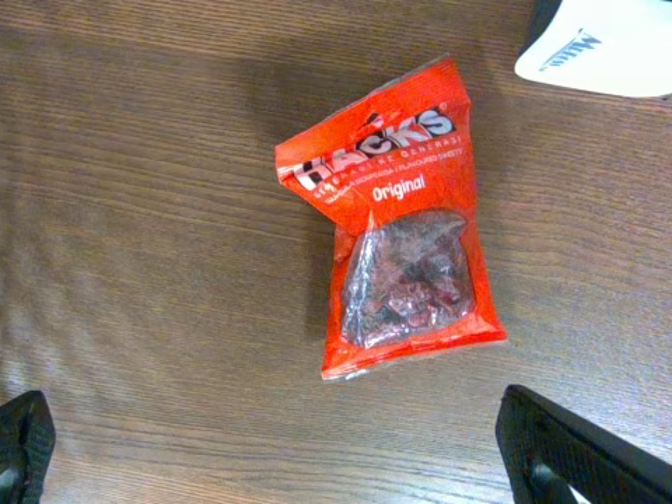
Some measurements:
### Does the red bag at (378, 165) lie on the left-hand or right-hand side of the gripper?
right

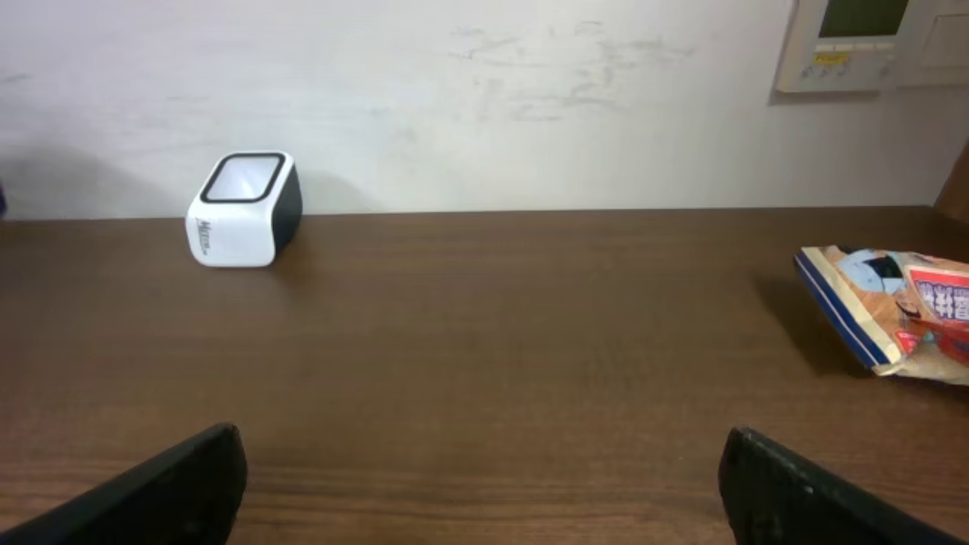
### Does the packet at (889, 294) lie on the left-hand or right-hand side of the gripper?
right

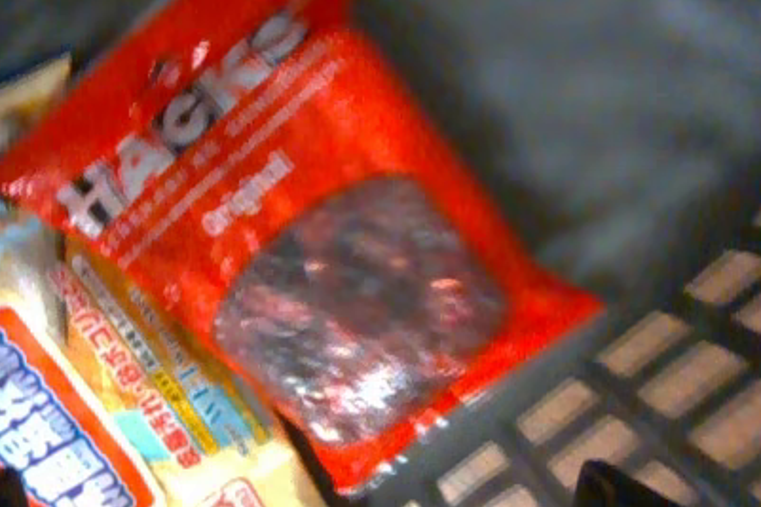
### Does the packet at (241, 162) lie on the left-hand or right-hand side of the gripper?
left

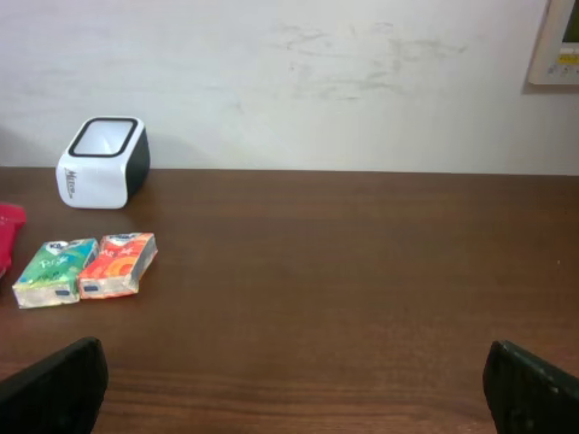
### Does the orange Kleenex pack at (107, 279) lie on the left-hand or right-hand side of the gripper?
left

